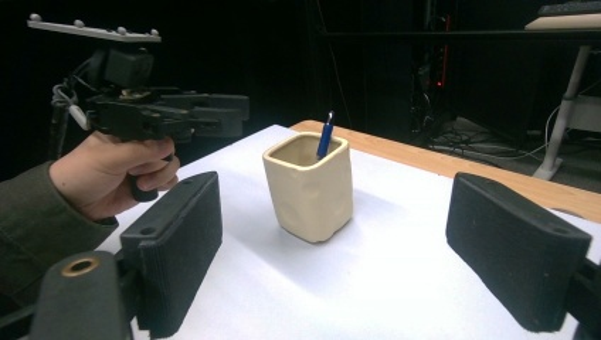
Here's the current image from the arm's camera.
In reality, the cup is 9.8 cm wide.
